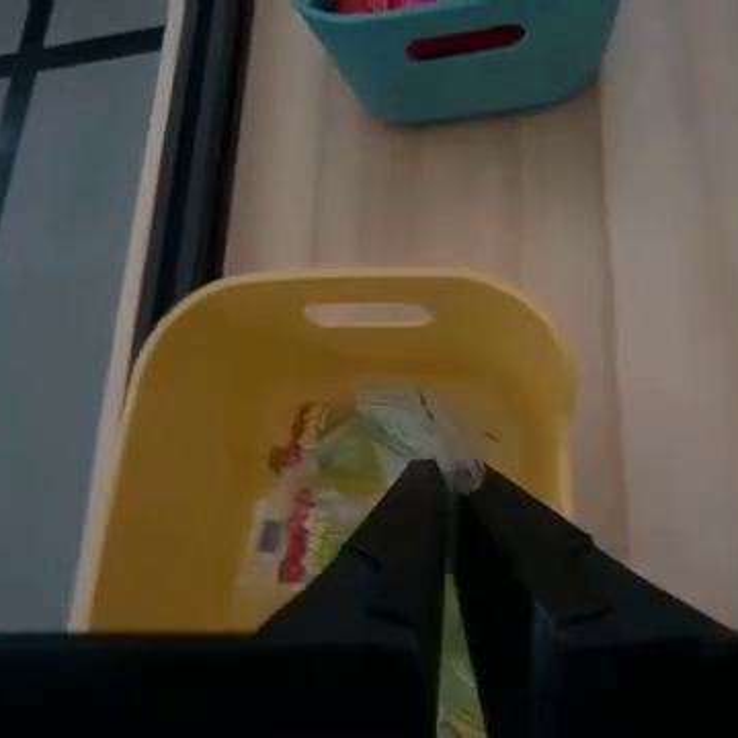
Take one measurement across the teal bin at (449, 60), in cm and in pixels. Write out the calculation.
Real span ≈ 8.4 cm
Edge pixels: (335, 61), (599, 61)
Span in the image = 599 - 335 = 264 px
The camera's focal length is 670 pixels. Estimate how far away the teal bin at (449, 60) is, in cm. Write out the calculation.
Depth = focal length * real span / span in the image = 670 * 8.4 / 264 = 21.3 cm
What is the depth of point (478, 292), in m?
0.149
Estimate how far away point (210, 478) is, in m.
0.186
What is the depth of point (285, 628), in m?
0.056
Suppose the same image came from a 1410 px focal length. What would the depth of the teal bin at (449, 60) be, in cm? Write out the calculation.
Depth = focal length * real span / span in the image = 1410 * 8.4 / 264 = 44.9 cm
